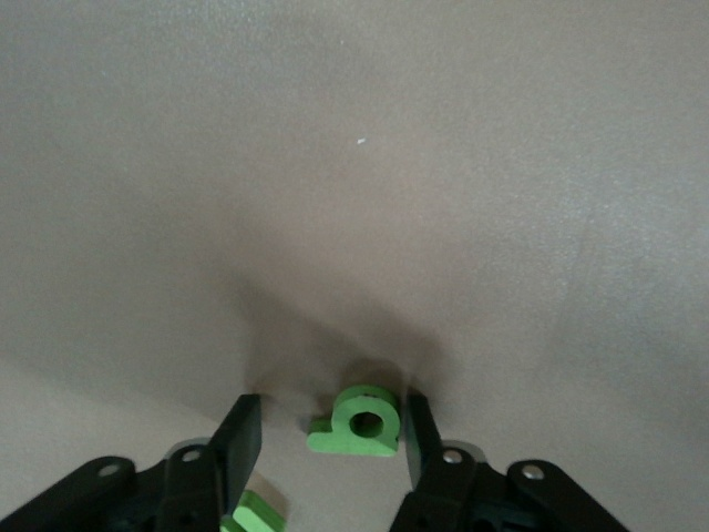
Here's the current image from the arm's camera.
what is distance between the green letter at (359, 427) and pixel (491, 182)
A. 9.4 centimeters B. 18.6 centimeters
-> A
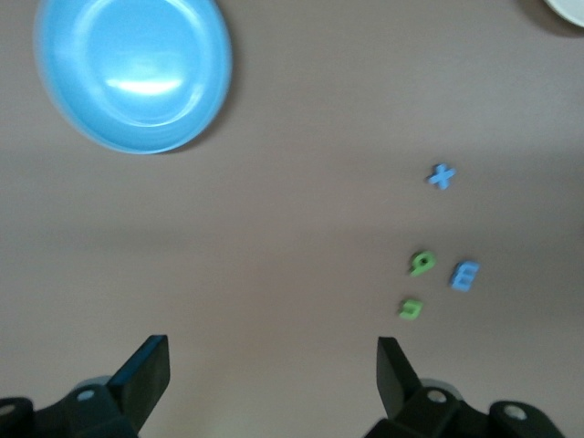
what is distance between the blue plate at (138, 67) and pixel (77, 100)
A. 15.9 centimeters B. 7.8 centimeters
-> B
